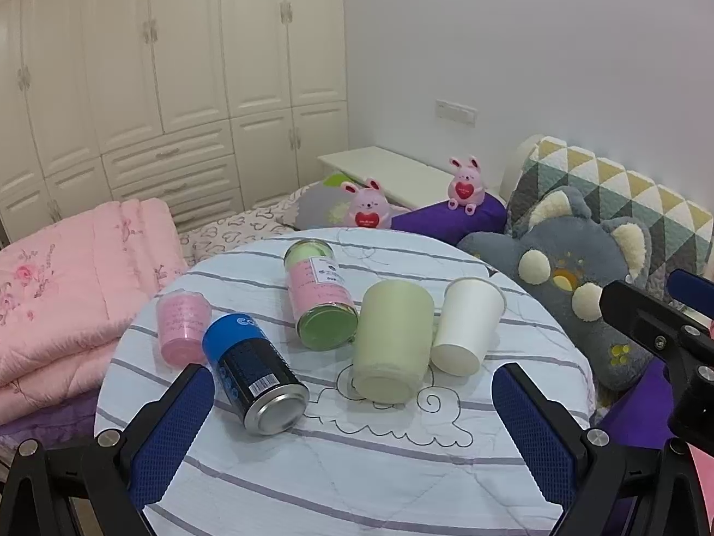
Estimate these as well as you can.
Q1. Seen from the camera, in which direction would pushing the pink-labelled green can at (326,315) sideways never bring it nearer to the white paper cup at (474,305): left or right?
A1. left

Q2. After rotating the frame by 180°, which direction from the blue can at (259,384), right or left, would you look to find the white paper cup at (474,305)?
A2. left

Q3. Would a gripper starting at the right edge of the image have less or more risk of hitting the small pink cup at (183,313) than one at the left edge?
A3. less

Q4. If x-coordinates increased from the right edge toward the left edge, would the pale green cup at (395,323) have a lower x-coordinate than the small pink cup at (183,313)?
A4. yes

